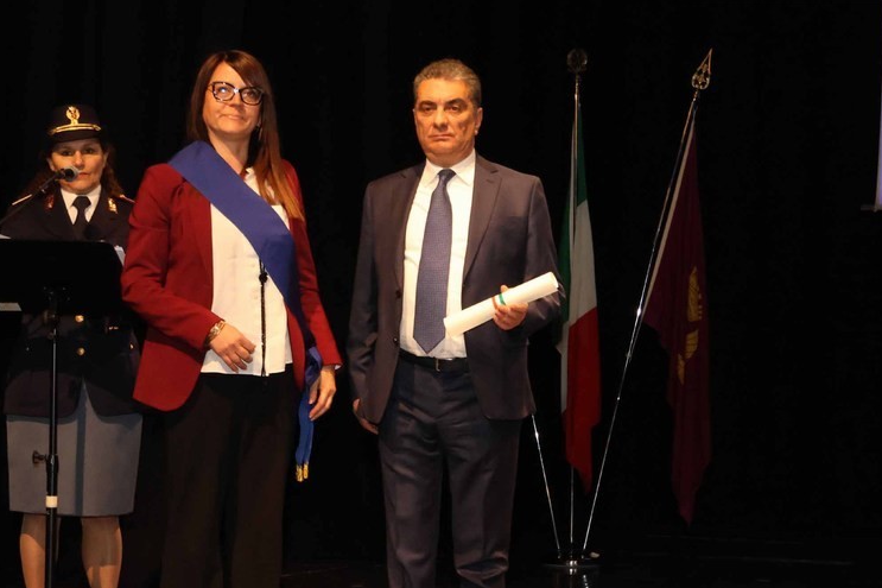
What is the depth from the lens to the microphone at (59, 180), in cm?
403.1
